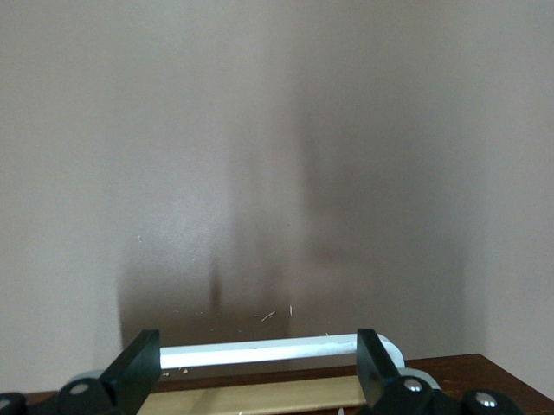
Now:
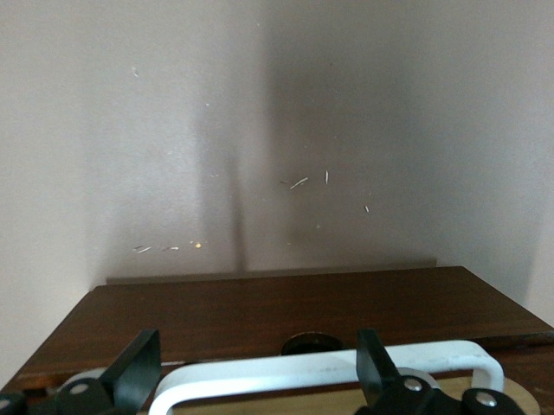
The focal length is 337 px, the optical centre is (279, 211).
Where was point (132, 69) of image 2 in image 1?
[140, 238]
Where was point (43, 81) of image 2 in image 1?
[76, 249]
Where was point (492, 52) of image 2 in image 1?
[416, 211]
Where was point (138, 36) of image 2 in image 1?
[146, 215]
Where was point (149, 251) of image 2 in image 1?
hidden
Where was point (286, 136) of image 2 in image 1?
[257, 281]
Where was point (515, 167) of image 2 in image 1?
[452, 298]
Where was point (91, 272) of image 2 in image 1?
hidden
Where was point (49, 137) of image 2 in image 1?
[75, 288]
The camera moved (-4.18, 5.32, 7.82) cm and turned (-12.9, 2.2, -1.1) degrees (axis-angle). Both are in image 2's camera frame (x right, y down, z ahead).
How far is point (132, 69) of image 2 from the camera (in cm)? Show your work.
Match in image 1: (140, 238)
Lens distortion: small
With the camera's turn undone = (140, 238) rotated by (12.9, -2.2, 1.1) degrees = (124, 159)
Disparity in y = 159 - 69 = 90 px
Pixels from centre = 159 - 211 = -52 px
Depth = (focal length · move down - pixels from centre · move ahead) / disparity = (337 · 5.32 - (-52) · 7.82) / 90 = (1792.84 - (-406.64)) / 90 = 2199.48 / 90 = 24.4 cm
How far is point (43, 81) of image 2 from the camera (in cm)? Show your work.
Match in image 1: (76, 249)
Lens distortion: small
With the camera's turn undone = (76, 249) rotated by (12.9, -2.2, 1.1) degrees = (58, 169)
Disparity in y = 169 - 81 = 88 px
Pixels from centre = 169 - 211 = -42 px
Depth = (focal length · move down - pixels from centre · move ahead) / disparity = (337 · 5.32 - (-42) · 7.82) / 88 = (1792.84 - (-328.44)) / 88 = 2121.28 / 88 = 24.1 cm
